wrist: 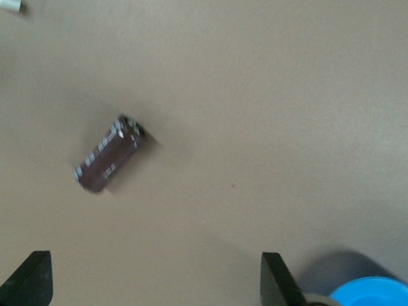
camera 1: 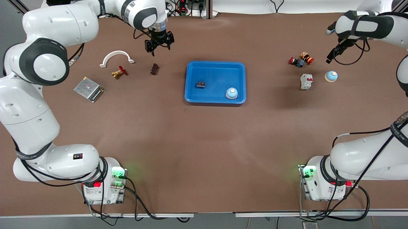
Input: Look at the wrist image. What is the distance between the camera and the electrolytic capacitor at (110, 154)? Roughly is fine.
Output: Approx. 11 inches.
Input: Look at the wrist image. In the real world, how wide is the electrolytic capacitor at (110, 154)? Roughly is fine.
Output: Approx. 1 inch.
